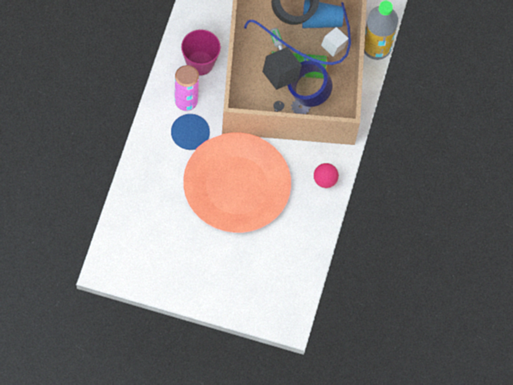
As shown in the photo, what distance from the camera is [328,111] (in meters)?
4.122

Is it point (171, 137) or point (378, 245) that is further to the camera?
point (378, 245)

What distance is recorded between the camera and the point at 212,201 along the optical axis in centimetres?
402.5

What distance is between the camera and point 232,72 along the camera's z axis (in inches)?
163.34

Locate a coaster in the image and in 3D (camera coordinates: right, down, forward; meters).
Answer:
(190,131), at (-0.148, -0.135, 4.087)

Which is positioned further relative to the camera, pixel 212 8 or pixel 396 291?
pixel 396 291

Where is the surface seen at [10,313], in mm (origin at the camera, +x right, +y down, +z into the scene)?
(-641, 315, 4765)

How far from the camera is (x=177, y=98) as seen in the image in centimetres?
406.3

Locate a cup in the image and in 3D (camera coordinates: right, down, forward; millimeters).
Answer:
[324, 16], at (154, -400, 4150)

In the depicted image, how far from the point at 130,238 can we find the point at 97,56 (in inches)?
46.69

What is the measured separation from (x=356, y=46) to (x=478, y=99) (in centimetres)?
96.4

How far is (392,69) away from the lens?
16.690 ft

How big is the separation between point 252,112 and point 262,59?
223 mm

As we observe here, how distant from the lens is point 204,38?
411.9 cm

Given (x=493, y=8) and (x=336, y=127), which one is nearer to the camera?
(x=336, y=127)

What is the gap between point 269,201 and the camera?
402.6 cm

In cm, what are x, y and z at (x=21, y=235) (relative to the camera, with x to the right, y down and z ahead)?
(-62.5, 11.4, 484.9)

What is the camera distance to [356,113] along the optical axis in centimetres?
399.5

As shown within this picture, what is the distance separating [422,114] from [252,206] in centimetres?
114.2
